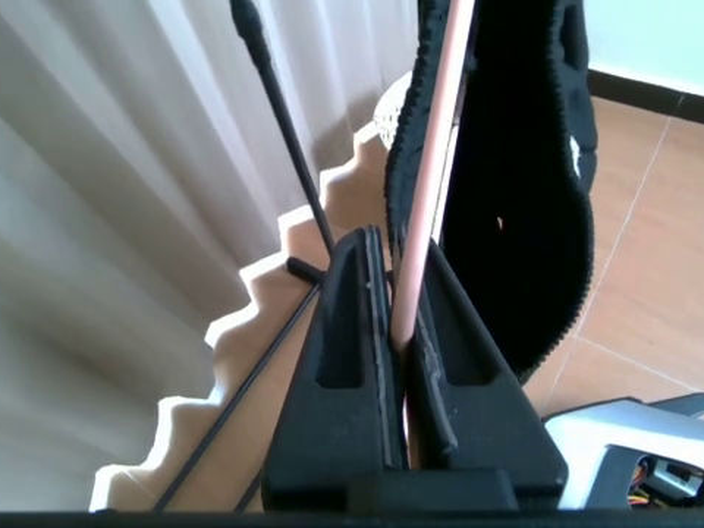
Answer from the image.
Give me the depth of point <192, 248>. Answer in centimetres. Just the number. 109.2
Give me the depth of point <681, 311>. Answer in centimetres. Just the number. 113.1
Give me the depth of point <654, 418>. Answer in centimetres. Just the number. 79.3
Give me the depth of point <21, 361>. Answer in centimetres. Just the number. 83.7
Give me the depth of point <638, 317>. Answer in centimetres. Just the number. 114.7
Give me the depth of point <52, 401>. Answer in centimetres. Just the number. 92.8
